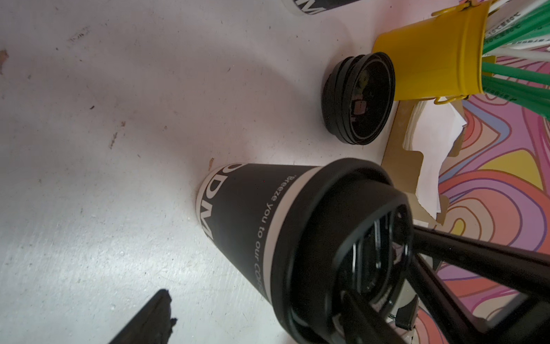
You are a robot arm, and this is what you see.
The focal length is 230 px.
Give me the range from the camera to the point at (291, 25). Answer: 22.6 cm
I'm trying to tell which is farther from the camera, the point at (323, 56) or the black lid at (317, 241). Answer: The point at (323, 56)
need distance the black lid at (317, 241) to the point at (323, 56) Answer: 22.5 cm
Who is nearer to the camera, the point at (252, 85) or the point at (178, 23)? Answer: The point at (178, 23)
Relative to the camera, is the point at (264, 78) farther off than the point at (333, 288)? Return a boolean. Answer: True
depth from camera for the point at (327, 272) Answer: 9.2 cm
